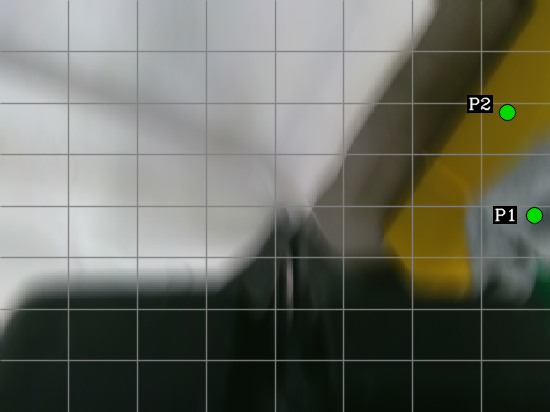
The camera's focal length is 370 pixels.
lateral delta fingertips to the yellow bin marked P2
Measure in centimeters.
Should be 9cm right.
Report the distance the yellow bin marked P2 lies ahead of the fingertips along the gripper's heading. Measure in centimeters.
Estimated 4cm.
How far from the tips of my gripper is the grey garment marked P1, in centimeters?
Estimated at 8cm.
